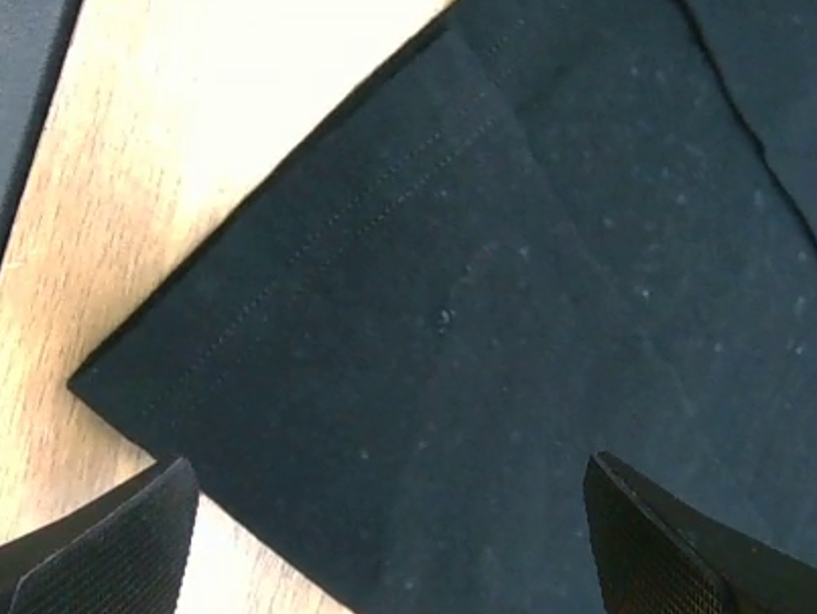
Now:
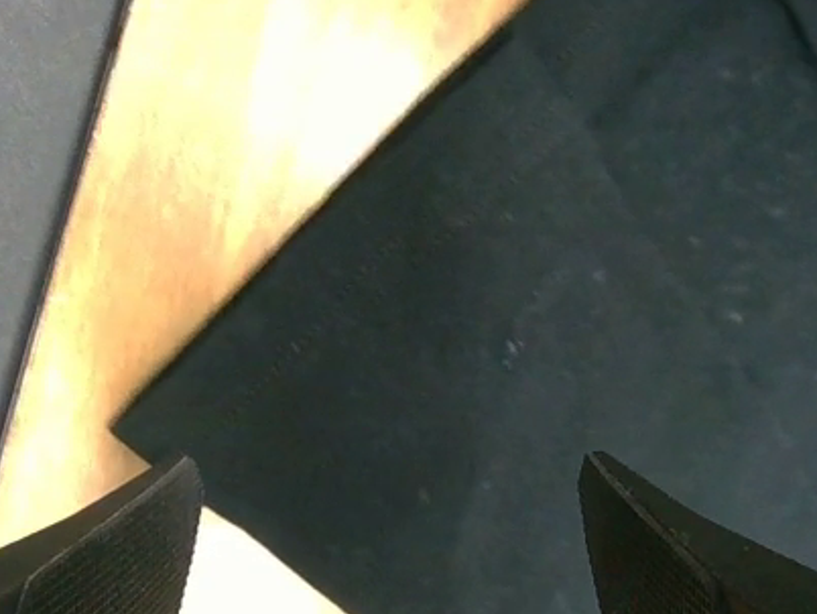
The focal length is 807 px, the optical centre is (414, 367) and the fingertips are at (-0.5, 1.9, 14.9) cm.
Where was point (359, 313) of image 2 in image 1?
[306, 280]
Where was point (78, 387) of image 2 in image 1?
[34, 349]
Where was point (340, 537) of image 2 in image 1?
[287, 492]
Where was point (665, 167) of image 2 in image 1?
[582, 155]
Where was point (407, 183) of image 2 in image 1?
[351, 160]
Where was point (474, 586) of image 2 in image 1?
[411, 540]
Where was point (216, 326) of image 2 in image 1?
[170, 290]
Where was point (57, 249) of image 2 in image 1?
[14, 217]
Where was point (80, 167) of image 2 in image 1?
[37, 140]
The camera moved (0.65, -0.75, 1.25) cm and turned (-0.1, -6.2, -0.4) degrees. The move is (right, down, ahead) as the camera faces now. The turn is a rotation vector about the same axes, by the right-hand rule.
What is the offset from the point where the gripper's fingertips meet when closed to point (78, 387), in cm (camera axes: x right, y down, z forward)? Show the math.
In image 1: (34, 349)
Lens distortion: small
Without the rotation = (34, 349) rotated by (0.1, 6.2, 0.4) degrees = (136, 346)
Shift in x = 136 - 78 = 58 px
Pixels from centre = 136 - 414 = -278 px
Depth = (focal length * move right - pixels from centre * move ahead) / shift = (807 * 0.65 - (-278) * 1.25) / 58 = (524.55 - (-347.5)) / 58 = 872.05 / 58 = 15.0 cm
Right of the camera = (x - centre x) * depth / focal length = (78 - 414) * 15.0 / 807 = -6.2 cm
Down from the camera = (y - centre y) * depth / focal length = (387 - 367) * 15.0 / 807 = 0.4 cm
From the fingertips = (right, down, depth) - fingertips = (-6.2, 0.4, 15.0) - (-0.5, 1.9, 14.9) = (-5.7, -1.5, 0.1) cm
Would closing now pinch that exact spot? no
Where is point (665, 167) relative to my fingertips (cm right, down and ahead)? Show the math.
In image 1: (582, 155)
Lens distortion: small
Without the rotation = (582, 155) rotated by (0.1, 6.2, 0.4) degrees = (677, 149)
Shift in y = 149 - 167 = -18 px
Pixels from centre = 149 - 367 = -218 px
Depth = (focal length * move down - pixels from centre * move ahead) / shift = (807 * (-0.75) - (-218) * 1.25) / (-18) = (-605.25 - (-272.5)) / (-18) = -332.75 / (-18) = 18.5 cm
Right of the camera = (x - centre x) * depth / focal length = (665 - 414) * 18.5 / 807 = 5.8 cm
Down from the camera = (y - centre y) * depth / focal length = (167 - 367) * 18.5 / 807 = -4.6 cm
From the fingertips = (right, down, depth) - fingertips = (5.8, -4.6, 18.5) - (-0.5, 1.9, 14.9) = (6.3, -6.5, 3.6) cm
Would closing now pinch that exact spot? no
